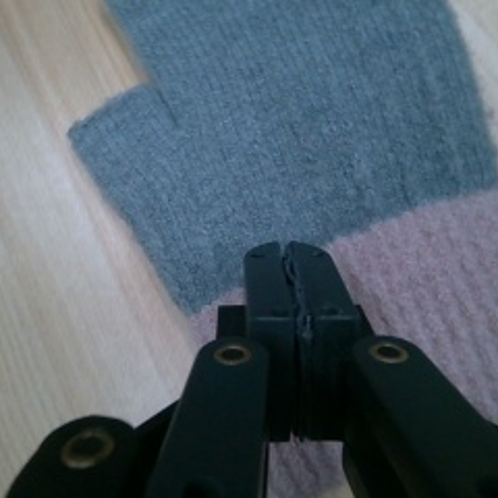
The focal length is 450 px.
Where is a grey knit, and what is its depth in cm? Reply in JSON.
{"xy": [299, 127], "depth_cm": 11.5}
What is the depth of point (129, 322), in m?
0.125
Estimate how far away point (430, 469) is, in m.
0.048
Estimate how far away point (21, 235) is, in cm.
13.2
